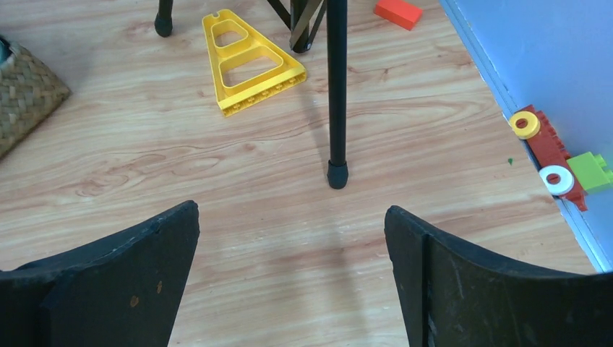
### I want the depth gap: how far behind the spot at [491, 270] is the spot at [241, 150]?
a: 0.23 metres
b: 0.12 metres
a: 0.23 metres

### Depth to the spot at [287, 97], please.
a: 0.52 metres
b: 0.32 metres
b: 0.32 metres

### How far away does the yellow triangle @ [249, 61] sit from the point where this was shot?
a: 0.34 metres
b: 1.27 metres
c: 0.65 metres
a: 0.34 metres

### At what distance from the camera does the spot at [97, 312] appear?
a: 0.08 metres
b: 0.04 metres
a: 0.08 metres

### What's the camera depth reading for the spot at [259, 306]?
a: 0.16 metres
b: 0.10 metres
c: 0.24 metres
c: 0.24 metres

